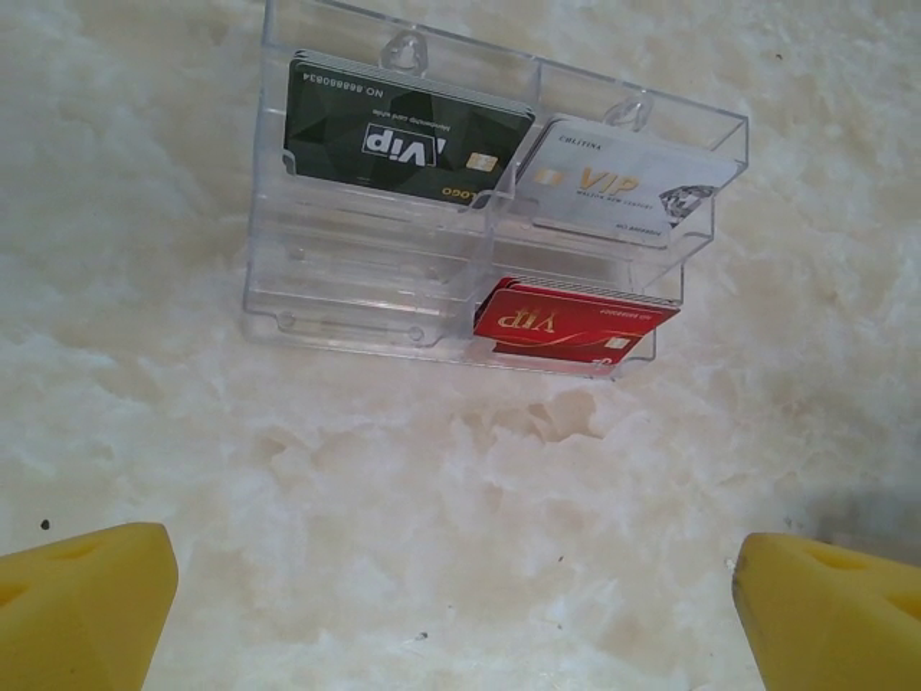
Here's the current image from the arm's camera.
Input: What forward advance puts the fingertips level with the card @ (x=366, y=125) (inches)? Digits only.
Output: 6.0
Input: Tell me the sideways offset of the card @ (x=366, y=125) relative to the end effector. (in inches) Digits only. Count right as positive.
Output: -1.3
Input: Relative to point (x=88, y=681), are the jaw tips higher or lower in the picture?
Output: higher
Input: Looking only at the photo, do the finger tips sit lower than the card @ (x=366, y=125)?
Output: yes
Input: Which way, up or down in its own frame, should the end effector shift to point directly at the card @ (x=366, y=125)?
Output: up
